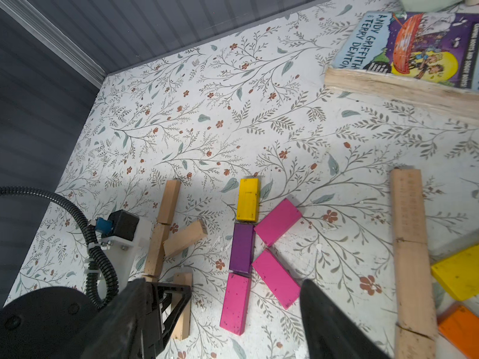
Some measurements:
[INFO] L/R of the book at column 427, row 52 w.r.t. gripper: right
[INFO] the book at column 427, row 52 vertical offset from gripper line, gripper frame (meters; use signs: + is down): -0.104
